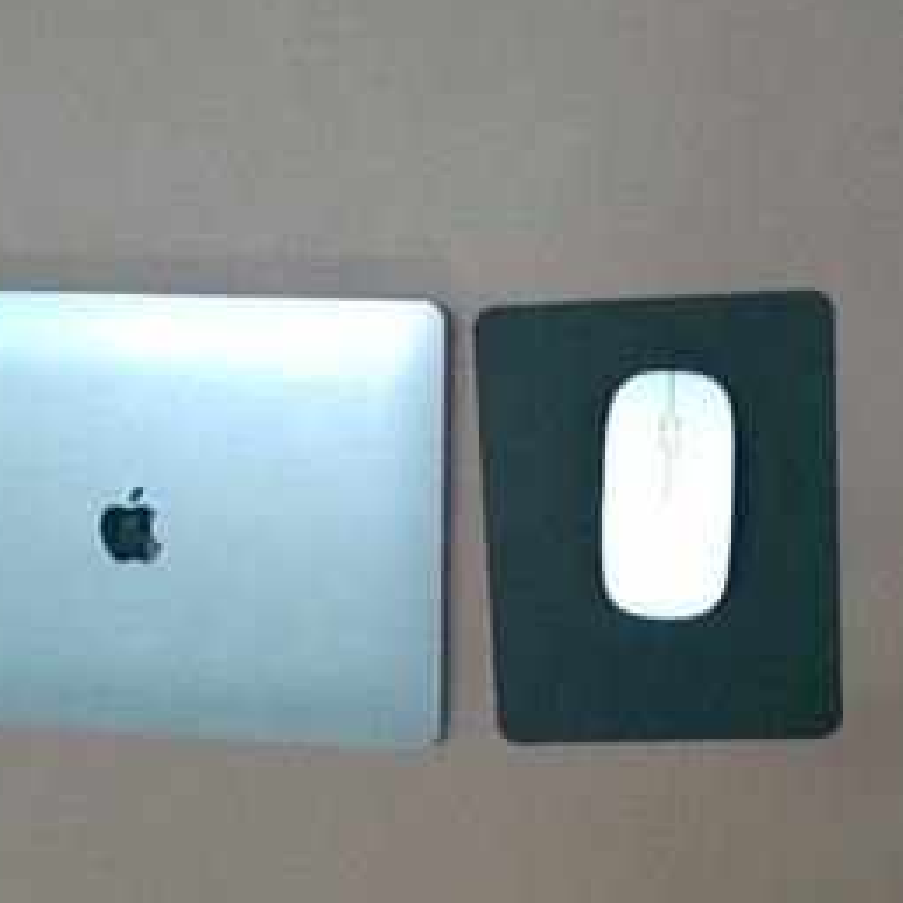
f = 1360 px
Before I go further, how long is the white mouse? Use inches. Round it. 4 inches
